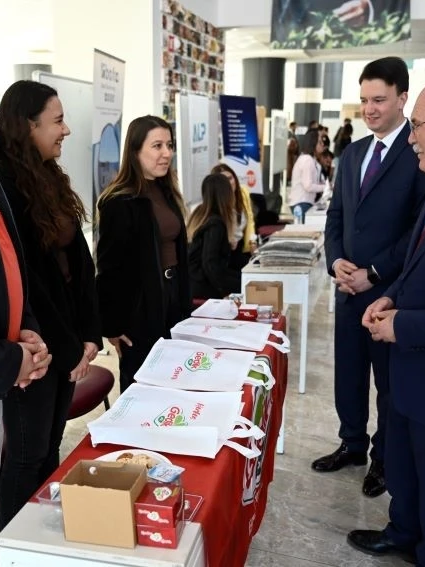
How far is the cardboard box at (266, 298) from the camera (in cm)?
243.8
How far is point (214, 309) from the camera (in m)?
2.28
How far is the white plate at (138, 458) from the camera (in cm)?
124.9
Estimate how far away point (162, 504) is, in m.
0.99
